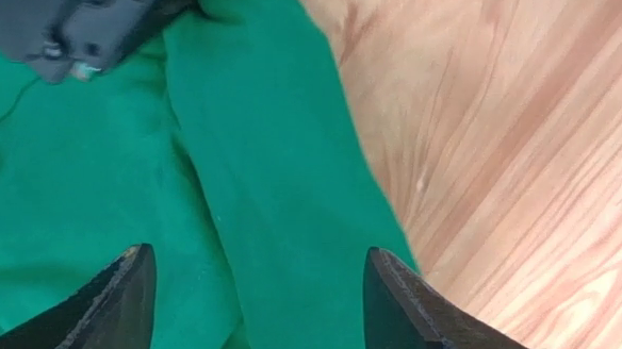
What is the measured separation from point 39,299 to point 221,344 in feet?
0.29

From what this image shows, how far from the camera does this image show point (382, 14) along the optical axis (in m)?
0.28

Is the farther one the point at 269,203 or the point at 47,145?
the point at 47,145

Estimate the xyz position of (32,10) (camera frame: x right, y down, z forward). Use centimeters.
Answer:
(-7.6, -4.5, 18.4)

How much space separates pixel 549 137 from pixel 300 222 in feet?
0.32

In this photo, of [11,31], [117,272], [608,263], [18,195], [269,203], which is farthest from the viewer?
[18,195]

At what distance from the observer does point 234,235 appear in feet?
0.91

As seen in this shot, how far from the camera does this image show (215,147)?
0.28 metres

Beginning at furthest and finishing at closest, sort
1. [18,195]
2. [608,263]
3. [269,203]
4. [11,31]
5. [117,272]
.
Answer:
1. [18,195]
2. [269,203]
3. [608,263]
4. [11,31]
5. [117,272]

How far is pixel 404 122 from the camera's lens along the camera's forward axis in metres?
0.27

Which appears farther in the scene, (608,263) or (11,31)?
(608,263)

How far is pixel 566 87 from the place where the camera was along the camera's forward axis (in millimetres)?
259

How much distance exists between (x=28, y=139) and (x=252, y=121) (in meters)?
0.11

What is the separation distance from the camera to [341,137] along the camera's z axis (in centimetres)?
27.3

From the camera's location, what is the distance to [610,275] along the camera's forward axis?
0.25 metres

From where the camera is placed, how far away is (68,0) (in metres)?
0.18

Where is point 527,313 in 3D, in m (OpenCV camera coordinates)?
(0.079, 0.051, 0.259)

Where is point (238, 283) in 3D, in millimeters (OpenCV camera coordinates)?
(-30, 44, 276)

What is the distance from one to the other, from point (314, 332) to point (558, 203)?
0.10 meters

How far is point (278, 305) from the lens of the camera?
273mm

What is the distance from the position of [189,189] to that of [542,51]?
0.482ft

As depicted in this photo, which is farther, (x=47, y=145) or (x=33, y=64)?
(x=47, y=145)
